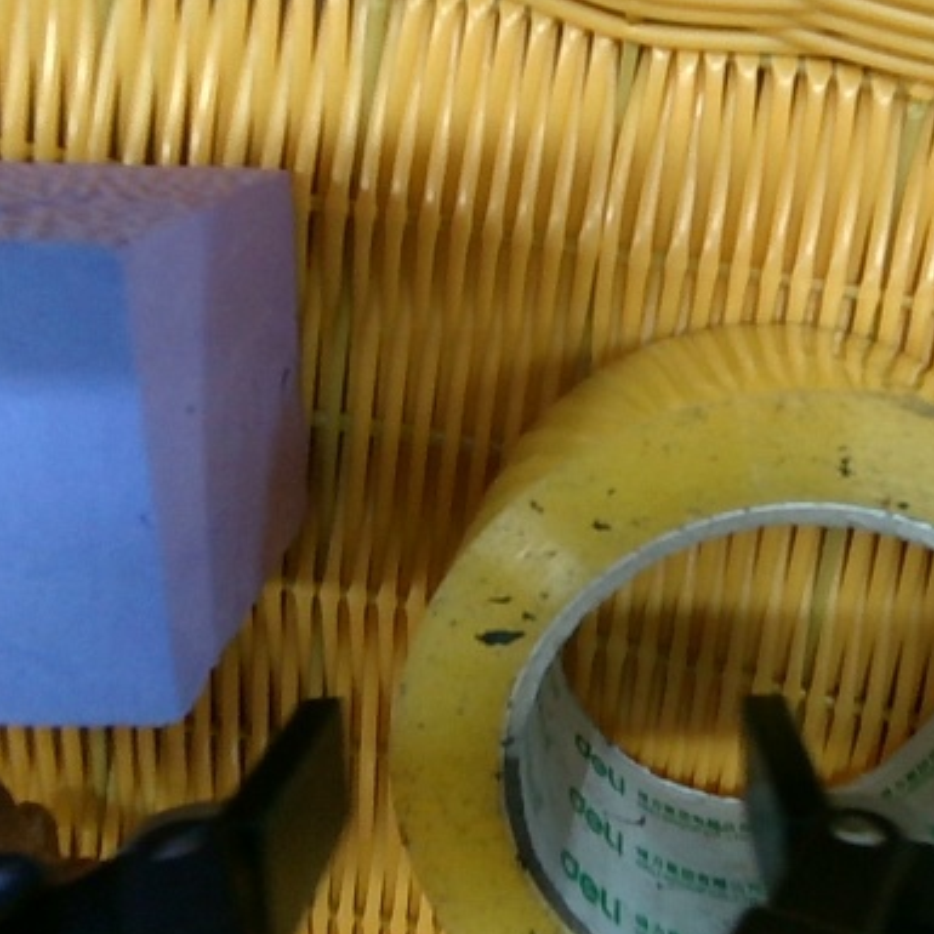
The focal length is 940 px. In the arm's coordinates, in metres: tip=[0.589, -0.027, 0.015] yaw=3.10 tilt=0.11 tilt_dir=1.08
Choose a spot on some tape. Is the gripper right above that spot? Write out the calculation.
Tape: at (556, 852)
Where the gripper would land: (545, 731)
Error right in the image ≈ 0.004 m
Error up in the image ≈ -0.004 m
Image right, in the arm's axes = (cos(yaw), sin(yaw)) = (cos(3.10), sin(3.10)) = (-0.999, 0.042)
Image up, in the arm's axes = (-sin(yaw), cos(yaw)) = (-0.042, -0.999)
Move = error right * image right + error up * image up = 0.004 * (-0.999, 0.042) + (-0.004) * (-0.042, -0.999) = (-0.004, 0.004) m
Target = tip + move = (0.589, -0.027) + (-0.004, 0.004) = (0.585, -0.023) m
Length of the move = sqrt((-0.004)^2 + 0.004^2) = 0.006 m
Lined up (within 0.02 m)? 0.006 < 0.02, so yes
